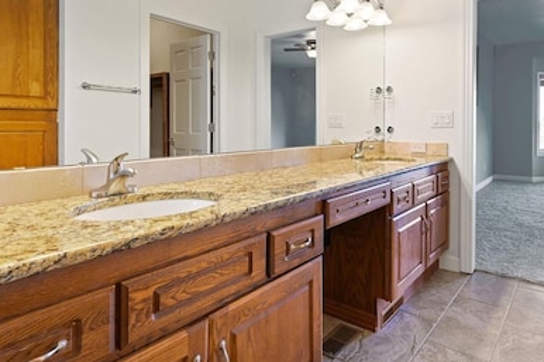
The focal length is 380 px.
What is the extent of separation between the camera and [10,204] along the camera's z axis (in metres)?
1.17

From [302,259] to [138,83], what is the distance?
893 millimetres

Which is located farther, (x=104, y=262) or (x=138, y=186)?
(x=138, y=186)

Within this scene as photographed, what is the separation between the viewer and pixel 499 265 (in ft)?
8.73

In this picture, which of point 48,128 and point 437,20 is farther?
point 437,20

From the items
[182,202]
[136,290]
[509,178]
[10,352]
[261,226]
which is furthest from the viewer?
[509,178]

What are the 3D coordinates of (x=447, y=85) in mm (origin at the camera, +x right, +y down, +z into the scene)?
(1233, -674, 2499)

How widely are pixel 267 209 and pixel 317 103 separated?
147 centimetres

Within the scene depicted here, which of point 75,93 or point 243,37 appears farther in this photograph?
point 243,37

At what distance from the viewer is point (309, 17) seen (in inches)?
87.6

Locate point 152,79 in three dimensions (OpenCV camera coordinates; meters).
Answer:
(-0.46, -0.41, 1.52)

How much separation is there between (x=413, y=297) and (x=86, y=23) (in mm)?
2152

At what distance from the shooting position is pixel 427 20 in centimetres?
255

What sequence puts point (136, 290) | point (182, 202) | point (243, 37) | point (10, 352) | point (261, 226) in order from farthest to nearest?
point (243, 37) → point (182, 202) → point (261, 226) → point (136, 290) → point (10, 352)

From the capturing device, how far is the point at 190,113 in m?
1.68

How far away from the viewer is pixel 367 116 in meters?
2.75

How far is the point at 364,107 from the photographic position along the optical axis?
8.93ft

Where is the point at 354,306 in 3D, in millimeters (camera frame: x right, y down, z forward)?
(434, 632, 1999)

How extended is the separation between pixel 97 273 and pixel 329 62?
207 cm

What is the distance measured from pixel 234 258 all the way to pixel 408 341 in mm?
1228

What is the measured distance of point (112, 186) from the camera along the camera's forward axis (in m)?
1.31

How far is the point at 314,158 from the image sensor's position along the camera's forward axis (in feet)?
7.72

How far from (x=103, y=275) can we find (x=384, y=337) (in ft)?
4.97
